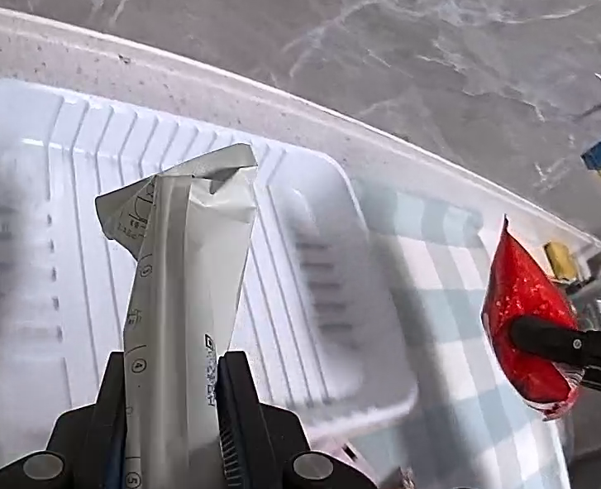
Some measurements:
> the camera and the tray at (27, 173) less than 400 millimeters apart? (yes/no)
yes
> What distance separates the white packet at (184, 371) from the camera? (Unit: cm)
9.5 centimeters
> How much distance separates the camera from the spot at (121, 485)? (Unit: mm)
80 millimeters
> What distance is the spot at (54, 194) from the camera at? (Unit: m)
0.245 meters
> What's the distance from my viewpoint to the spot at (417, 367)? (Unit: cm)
39.6 centimeters
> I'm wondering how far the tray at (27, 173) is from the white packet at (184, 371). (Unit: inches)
7.7 inches
